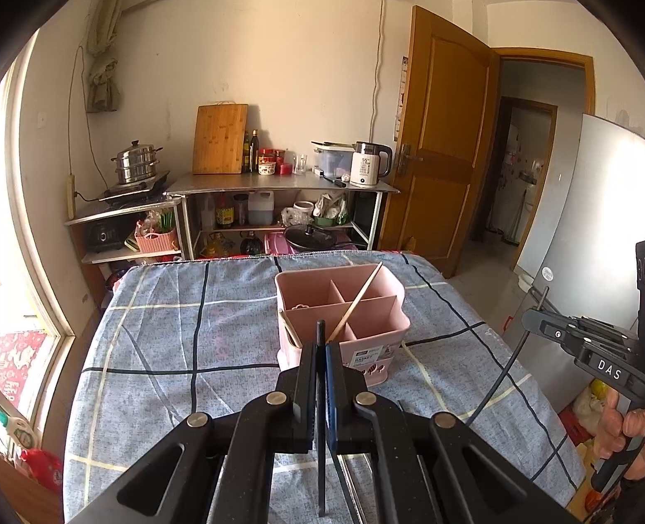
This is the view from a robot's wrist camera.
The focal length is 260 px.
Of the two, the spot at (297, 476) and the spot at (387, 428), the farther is the spot at (297, 476).
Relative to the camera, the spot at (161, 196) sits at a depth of 104.8 centimetres.
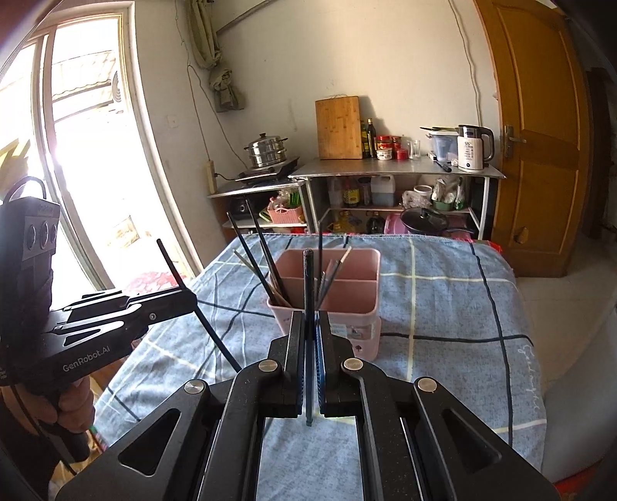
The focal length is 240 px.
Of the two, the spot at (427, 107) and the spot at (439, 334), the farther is the spot at (427, 107).
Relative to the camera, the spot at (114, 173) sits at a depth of 220.5 centimetres.
